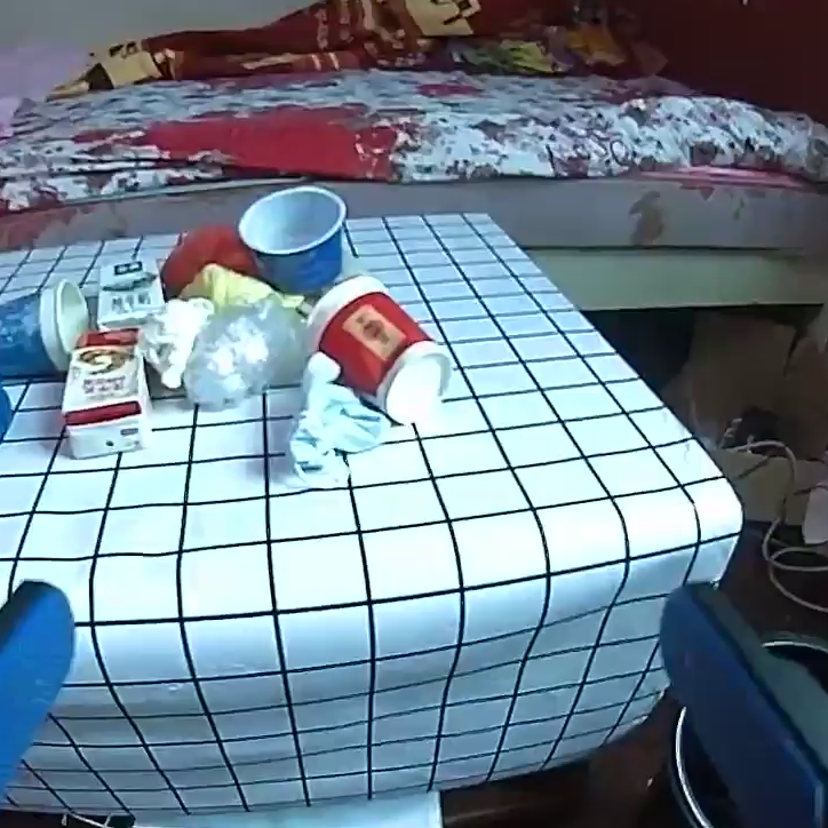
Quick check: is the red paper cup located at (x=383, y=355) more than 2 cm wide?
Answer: yes
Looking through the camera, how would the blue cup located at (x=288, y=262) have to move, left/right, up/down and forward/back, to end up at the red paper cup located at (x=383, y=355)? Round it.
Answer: right 7 cm / down 7 cm / back 10 cm
